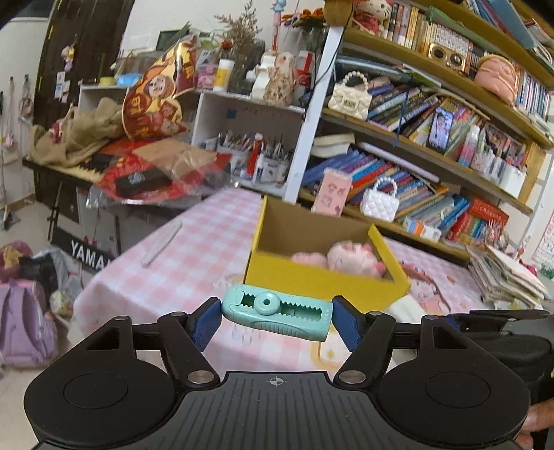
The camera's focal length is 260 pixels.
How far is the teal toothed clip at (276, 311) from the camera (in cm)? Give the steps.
Physical size ≈ 2.3 cm
Opposite edges: (272, 332), (280, 292)
Apparent size = √((280 − 272)² + (332 − 292)²) = 41 px
Depth = focal length × physical size ÷ apparent size = 260 × 2.3 ÷ 41 = 14.6 cm
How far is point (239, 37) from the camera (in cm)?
72.9
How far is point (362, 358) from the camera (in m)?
0.069
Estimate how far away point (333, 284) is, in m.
0.344
